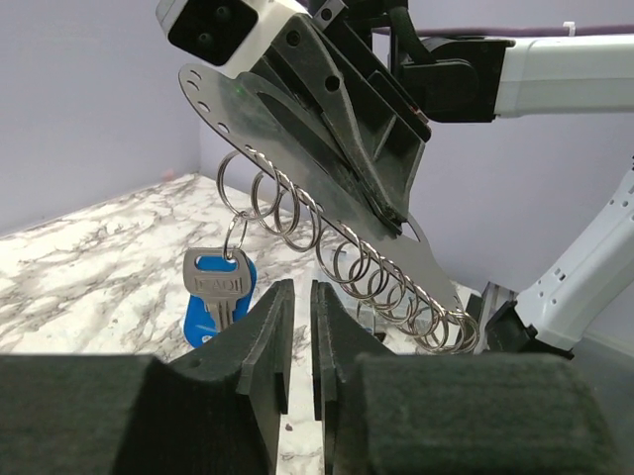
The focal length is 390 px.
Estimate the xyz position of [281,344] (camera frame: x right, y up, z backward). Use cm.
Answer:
(-1.1, -2.9, -11.0)

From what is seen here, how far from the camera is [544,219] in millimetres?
682

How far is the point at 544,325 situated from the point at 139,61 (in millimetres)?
801

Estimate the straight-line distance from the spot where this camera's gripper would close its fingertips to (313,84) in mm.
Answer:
112

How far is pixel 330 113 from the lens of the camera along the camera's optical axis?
0.194 metres

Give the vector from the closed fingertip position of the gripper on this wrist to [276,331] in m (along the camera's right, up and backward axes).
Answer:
(-0.004, -0.004, 0.050)

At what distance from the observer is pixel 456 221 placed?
754 millimetres

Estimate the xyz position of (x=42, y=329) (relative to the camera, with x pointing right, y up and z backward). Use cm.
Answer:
(-35.5, -11.1, -48.9)

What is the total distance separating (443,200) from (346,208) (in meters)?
0.645

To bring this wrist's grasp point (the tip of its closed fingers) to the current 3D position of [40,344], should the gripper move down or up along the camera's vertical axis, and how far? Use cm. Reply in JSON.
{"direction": "down", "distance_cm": 10.7}

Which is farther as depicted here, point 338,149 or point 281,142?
point 338,149

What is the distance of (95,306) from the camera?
0.538 metres

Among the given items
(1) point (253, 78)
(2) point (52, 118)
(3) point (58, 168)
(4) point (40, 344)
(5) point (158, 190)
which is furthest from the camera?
(5) point (158, 190)

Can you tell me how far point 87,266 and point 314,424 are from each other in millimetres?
428

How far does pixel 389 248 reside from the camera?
155mm

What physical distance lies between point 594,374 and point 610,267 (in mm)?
334

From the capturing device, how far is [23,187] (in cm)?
64.4

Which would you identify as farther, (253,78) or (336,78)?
(336,78)

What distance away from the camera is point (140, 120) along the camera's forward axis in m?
0.794

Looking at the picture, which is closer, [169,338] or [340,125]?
[340,125]

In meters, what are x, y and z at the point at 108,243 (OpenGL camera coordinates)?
(-0.365, -0.003, -0.664)

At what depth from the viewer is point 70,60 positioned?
630 mm

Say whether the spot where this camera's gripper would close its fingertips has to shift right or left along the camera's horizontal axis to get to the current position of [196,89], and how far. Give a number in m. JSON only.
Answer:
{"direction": "left", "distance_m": 0.032}

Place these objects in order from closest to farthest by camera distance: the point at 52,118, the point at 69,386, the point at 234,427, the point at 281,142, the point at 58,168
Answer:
1. the point at 69,386
2. the point at 234,427
3. the point at 281,142
4. the point at 52,118
5. the point at 58,168

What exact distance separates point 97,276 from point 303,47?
536 millimetres

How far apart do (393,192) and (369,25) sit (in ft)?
0.497

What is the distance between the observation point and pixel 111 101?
0.721 meters
